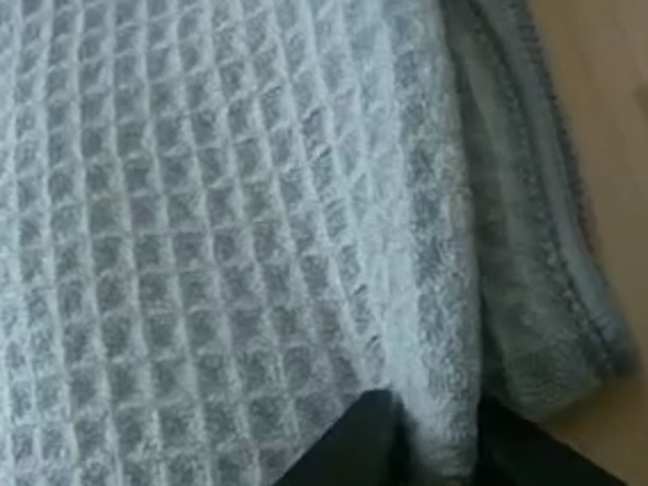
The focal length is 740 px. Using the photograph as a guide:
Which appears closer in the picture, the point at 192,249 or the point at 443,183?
the point at 443,183

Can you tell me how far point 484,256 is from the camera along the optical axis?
4.40 inches

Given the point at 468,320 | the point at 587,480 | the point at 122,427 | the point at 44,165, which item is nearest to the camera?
the point at 587,480

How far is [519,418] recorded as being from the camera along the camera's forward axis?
0.300 ft

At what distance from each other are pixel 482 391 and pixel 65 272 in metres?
0.08

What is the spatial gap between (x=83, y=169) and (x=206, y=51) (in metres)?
0.03

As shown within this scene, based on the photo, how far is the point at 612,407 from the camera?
0.363 ft

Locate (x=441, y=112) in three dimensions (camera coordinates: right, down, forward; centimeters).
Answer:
(1.8, -1.9, 11.2)

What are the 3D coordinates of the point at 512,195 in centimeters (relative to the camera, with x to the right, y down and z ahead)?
(3.0, -0.7, 11.7)

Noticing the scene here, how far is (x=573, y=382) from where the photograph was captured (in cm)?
10.7

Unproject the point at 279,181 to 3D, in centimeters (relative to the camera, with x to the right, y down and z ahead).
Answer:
(-0.8, -1.1, 13.2)

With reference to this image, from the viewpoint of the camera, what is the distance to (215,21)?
15.0 centimetres

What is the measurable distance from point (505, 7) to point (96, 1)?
0.08m

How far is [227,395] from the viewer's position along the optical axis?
120 millimetres

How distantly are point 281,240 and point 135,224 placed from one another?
2.9 centimetres

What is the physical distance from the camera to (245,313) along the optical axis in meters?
0.12

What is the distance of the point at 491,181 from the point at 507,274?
0.63 inches

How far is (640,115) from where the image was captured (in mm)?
126

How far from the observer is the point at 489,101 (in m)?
0.12

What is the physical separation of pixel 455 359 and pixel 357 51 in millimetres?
58

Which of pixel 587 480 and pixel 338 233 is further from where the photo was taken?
pixel 338 233

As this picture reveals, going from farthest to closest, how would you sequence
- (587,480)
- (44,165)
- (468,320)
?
(44,165) → (468,320) → (587,480)
